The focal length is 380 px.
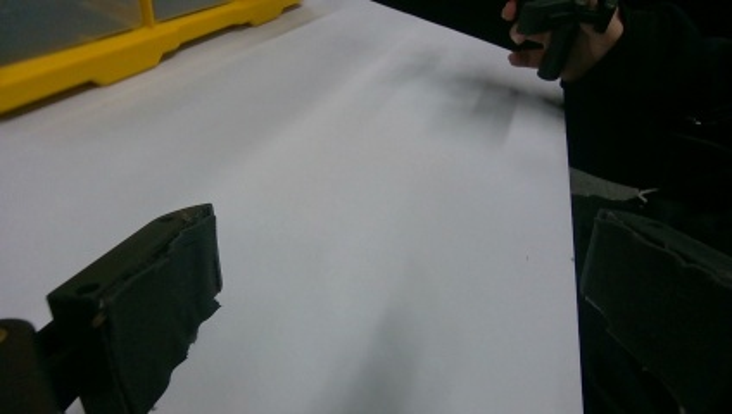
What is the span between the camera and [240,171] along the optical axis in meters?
0.238

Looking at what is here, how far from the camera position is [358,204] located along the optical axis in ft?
0.789

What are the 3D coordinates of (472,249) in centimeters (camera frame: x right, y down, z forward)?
(6.7, 2.6, 23.5)

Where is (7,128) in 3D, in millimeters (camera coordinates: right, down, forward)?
(-209, -46, 218)

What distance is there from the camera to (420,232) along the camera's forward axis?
236mm

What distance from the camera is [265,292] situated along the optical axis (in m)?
0.180

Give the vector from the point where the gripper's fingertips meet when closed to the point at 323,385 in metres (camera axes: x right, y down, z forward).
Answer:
(-0.027, 0.067, 0.042)

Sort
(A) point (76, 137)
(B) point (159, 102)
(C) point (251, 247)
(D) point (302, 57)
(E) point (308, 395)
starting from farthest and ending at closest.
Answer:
(D) point (302, 57), (B) point (159, 102), (A) point (76, 137), (C) point (251, 247), (E) point (308, 395)

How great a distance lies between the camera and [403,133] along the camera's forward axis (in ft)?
1.043

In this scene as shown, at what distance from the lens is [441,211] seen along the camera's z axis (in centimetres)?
25.5

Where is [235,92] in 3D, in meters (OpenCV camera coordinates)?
(-0.107, -0.094, 0.306)

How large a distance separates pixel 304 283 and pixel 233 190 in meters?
0.077

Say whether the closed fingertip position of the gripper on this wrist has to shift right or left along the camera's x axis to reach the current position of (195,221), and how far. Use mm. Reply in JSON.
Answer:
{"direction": "left", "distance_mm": 47}

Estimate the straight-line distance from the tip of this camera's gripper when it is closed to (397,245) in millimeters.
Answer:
110

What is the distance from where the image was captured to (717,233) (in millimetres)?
343

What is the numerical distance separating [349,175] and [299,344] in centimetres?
12.7

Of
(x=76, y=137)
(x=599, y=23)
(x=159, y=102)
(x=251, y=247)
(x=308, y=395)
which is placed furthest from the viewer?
(x=599, y=23)

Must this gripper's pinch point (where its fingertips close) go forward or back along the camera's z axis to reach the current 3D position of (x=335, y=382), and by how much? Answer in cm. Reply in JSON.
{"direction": "forward", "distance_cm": 4.4}

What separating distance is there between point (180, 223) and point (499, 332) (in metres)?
0.171

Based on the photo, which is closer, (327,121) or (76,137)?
(76,137)

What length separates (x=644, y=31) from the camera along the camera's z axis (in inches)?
14.62

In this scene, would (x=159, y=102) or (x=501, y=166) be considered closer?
(x=159, y=102)

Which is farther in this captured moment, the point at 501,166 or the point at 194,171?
the point at 501,166

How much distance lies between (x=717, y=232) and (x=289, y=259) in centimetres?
39.8

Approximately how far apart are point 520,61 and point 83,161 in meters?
0.421

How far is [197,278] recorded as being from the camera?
0.081 m

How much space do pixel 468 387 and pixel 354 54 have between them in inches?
14.14
